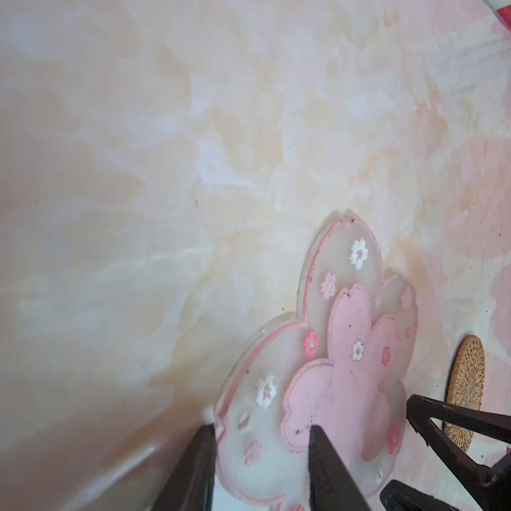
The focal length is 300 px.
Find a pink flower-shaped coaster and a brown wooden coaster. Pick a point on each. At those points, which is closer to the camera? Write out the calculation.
Pink flower-shaped coaster: pixel (322, 366), depth ≈ 13.5 cm
Brown wooden coaster: pixel (464, 394), depth ≈ 28.0 cm
Compare the depths: 13.5 < 28.0
Closer to the camera: pink flower-shaped coaster
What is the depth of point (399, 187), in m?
0.17
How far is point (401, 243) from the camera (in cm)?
18.1
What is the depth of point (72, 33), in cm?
6.6
